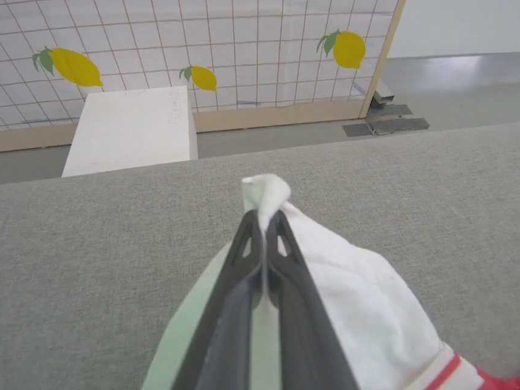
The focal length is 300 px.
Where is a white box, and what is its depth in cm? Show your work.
Location: (135, 132)
Edge pixels: (75, 135), (192, 119)
Size in pixels = √((192 - 75)² + (135 - 119)²) = 118 px
Real size ≈ 23.3 cm
Distance from the camera = focal length × real size / size in pixels = 300 × 23.3 / 118 = 59.2 cm
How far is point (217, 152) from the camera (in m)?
0.766
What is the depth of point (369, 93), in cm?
77.5
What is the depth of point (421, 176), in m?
0.233
